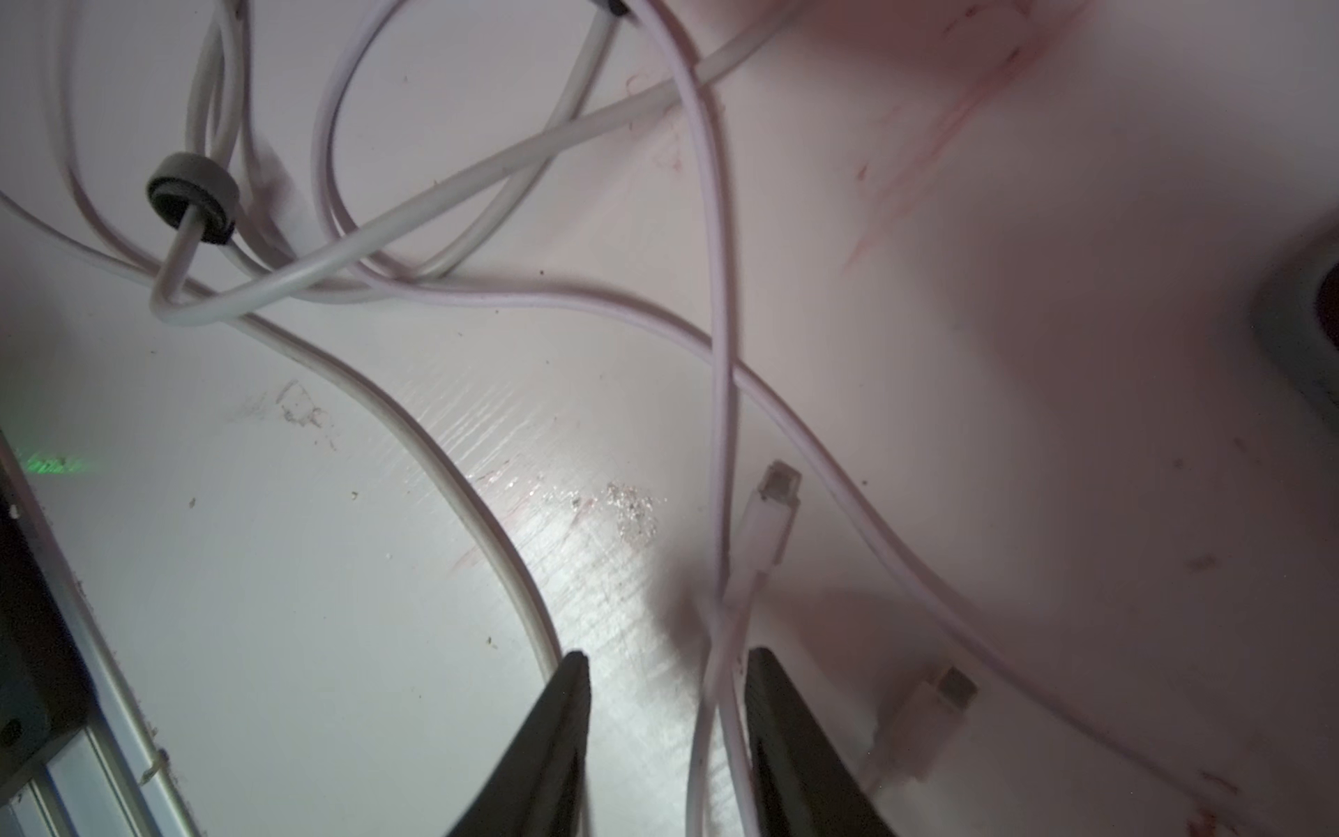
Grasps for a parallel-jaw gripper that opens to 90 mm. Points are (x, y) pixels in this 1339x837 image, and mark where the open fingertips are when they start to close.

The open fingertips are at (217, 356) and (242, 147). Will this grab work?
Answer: Yes

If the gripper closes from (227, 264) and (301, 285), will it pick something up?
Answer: No

